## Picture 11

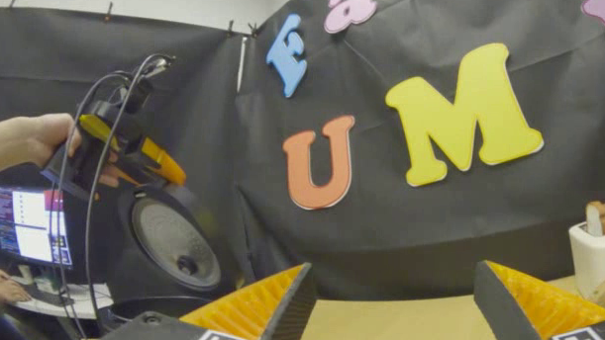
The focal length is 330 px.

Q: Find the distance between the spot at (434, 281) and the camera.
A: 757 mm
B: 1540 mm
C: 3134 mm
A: A
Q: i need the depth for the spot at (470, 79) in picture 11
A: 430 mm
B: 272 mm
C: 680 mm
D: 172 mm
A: C
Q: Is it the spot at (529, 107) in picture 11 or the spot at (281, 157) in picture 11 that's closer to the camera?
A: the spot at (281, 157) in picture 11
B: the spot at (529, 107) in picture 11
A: B
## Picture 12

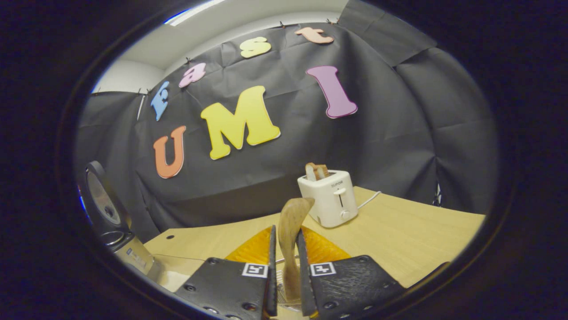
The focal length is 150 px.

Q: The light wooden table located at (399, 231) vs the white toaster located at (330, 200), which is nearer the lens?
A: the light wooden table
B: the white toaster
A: A
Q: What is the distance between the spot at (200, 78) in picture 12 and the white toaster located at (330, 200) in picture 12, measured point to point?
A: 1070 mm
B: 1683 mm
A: A
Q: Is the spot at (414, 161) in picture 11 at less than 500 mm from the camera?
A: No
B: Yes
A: A
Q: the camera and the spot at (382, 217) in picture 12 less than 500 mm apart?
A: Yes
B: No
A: A
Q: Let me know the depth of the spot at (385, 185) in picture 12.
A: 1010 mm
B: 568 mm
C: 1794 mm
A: B
